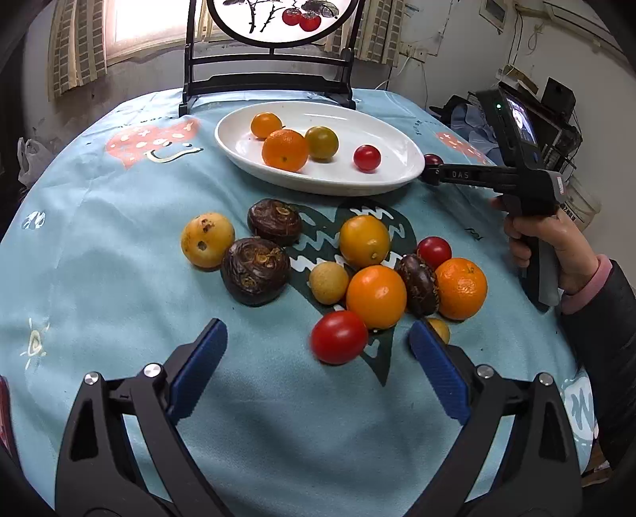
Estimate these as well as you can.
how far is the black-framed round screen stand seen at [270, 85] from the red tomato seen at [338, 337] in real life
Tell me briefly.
Just about 0.513 m.
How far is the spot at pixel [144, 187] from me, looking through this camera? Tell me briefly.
Depth: 0.199 m.
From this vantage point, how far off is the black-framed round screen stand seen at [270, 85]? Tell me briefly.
Around 0.424 m.
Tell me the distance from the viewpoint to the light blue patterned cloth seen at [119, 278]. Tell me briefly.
Estimated at 0.134 m.
